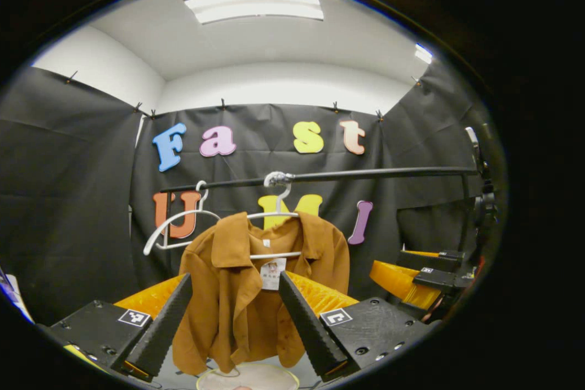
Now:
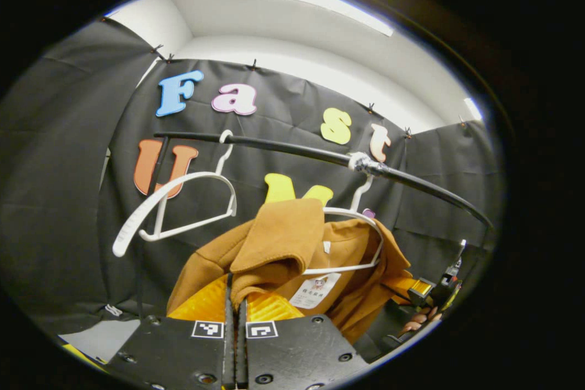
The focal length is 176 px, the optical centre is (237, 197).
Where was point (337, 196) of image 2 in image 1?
[327, 198]
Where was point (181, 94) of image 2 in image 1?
[174, 148]
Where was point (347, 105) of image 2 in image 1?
[313, 114]
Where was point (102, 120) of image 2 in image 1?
[116, 182]
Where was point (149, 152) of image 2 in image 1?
[161, 203]
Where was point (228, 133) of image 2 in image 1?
[202, 182]
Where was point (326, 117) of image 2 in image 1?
[296, 132]
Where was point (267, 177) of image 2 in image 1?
[260, 200]
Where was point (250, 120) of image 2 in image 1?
[234, 157]
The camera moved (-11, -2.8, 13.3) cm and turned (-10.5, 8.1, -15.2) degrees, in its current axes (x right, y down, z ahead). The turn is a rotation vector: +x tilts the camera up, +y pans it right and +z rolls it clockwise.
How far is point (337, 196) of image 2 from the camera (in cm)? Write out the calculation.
Match in image 1: (327, 198)
Lens distortion: too large to triangulate
Depth by eye ≈ 67.4 cm
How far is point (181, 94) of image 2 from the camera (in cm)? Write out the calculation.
Match in image 1: (174, 148)
Lens distortion: too large to triangulate
Depth by eye ≈ 72.1 cm
